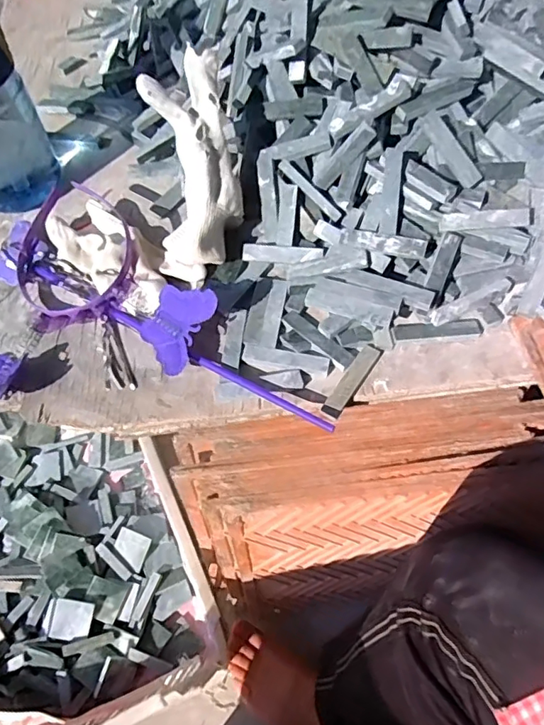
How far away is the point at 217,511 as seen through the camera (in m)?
0.529

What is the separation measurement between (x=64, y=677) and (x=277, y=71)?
27.24 inches

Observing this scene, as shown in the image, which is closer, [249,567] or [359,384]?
[359,384]

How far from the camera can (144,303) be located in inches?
16.14

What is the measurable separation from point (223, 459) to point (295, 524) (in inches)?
3.98

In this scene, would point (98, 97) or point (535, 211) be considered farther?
point (98, 97)

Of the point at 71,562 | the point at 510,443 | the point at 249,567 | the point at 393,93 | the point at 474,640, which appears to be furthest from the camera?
the point at 71,562

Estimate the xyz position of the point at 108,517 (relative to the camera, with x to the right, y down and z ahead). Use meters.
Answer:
(-0.239, 0.226, 0.774)

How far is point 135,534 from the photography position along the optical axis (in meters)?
0.739

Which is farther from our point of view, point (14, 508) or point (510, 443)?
point (14, 508)

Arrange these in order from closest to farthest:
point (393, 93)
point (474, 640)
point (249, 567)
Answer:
point (474, 640) < point (393, 93) < point (249, 567)

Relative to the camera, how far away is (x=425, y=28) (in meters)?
0.416

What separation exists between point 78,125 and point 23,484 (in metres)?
0.523

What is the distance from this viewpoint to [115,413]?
1.236ft

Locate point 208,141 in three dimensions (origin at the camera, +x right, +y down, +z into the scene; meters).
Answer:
(-0.045, -0.155, 0.391)

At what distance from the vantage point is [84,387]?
0.387 m

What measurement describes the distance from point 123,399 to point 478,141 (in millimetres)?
327

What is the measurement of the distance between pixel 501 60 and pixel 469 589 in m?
0.381

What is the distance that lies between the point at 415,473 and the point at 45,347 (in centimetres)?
35.4

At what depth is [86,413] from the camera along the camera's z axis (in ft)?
1.235

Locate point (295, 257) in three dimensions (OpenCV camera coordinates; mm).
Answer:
(18, -79, 422)

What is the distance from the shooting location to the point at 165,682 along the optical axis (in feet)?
2.087

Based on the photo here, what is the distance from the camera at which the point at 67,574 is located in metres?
0.695
